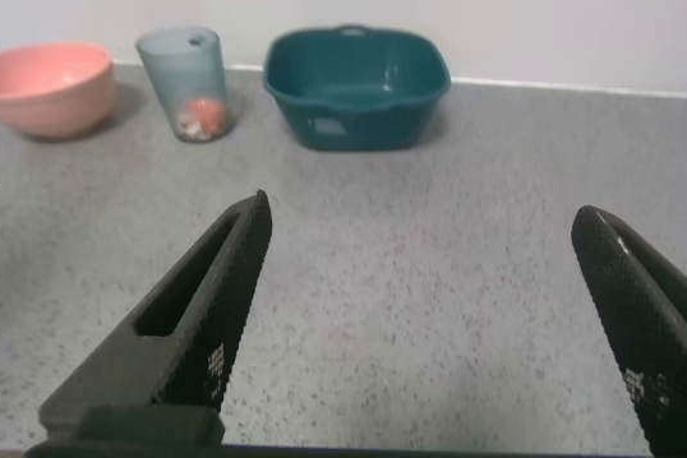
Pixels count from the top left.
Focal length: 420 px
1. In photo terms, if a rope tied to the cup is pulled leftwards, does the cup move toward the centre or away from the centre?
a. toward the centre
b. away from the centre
b.
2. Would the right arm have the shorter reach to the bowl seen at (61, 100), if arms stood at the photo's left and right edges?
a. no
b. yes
a.
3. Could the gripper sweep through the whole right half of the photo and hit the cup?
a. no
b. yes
a.
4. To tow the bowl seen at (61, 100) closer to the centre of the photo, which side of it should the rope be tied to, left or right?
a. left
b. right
b.
